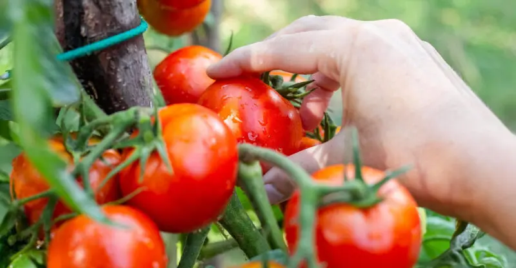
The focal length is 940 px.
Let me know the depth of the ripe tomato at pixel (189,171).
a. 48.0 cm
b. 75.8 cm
a
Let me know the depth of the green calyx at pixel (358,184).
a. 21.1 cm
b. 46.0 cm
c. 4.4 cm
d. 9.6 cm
b
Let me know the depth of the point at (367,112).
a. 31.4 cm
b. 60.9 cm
b
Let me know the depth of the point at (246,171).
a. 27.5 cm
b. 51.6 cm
b
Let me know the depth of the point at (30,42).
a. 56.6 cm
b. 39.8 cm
b
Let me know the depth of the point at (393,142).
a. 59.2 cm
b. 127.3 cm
a
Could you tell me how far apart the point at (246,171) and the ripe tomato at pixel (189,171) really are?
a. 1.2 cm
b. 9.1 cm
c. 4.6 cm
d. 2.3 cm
c
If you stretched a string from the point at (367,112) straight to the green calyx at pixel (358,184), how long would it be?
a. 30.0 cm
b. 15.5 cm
b
